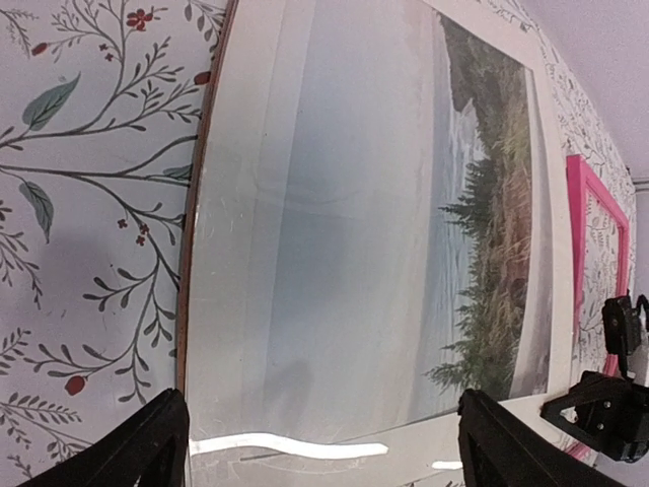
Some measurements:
Prompt: Based on this photo, what's the distance between the brown board at <198, 204> and pixel <404, 298>? Tell me briefly.
Response: Around 12.5cm, point to point.

Prompt: whether pixel <404, 298> is farther from the viewer than pixel <604, 307>
Reply YES or NO.
Response: NO

Prompt: I want to know how far the brown board at <198, 204> is from the camera. Tell me briefly.
Response: The brown board at <198, 204> sits about 14.4cm away.

Prompt: How far away does pixel <280, 446> sit from the point where this was shot? Tell me briefly.
Response: It's roughly 15.7cm from the lens.

Prompt: Tell me the distance from the viewpoint to pixel <486, 277>. Tell me briefly.
Response: The camera is 23.7cm from pixel <486, 277>.

Prompt: How far from the camera would you say pixel <282, 158> is? Tell me briefly.
Response: Somewhere near 16.3cm.

